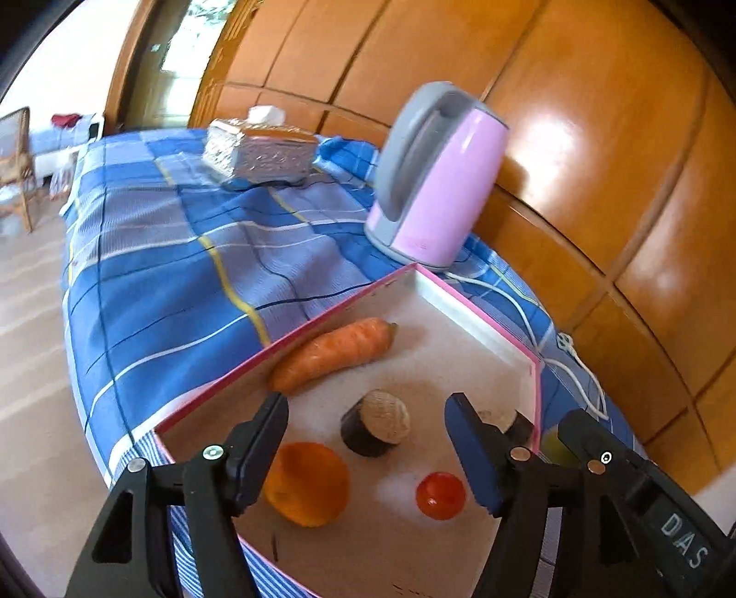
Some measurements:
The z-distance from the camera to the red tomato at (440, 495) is 127 mm.
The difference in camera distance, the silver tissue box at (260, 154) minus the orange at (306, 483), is 241 mm.
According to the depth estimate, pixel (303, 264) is 259 mm from the camera.
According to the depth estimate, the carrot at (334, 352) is 174 mm from the camera.
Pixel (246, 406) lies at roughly 142 mm from the camera.
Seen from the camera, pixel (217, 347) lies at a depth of 158 mm.
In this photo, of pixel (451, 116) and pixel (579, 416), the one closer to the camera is pixel (579, 416).
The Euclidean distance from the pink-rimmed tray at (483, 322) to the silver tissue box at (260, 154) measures 381 mm.
